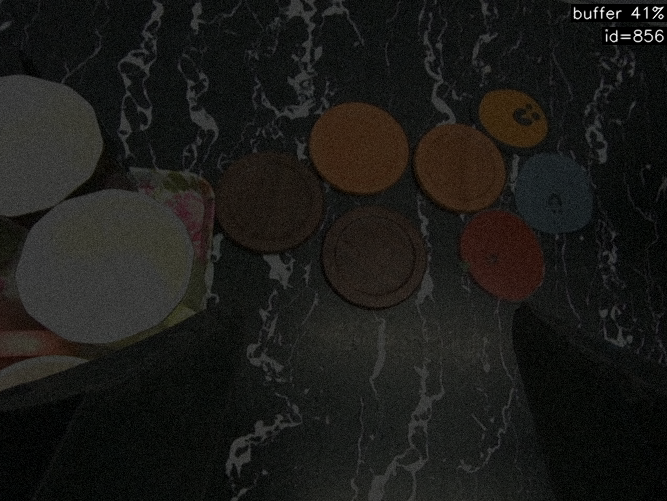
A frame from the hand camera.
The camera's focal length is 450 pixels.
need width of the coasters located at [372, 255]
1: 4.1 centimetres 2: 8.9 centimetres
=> 2
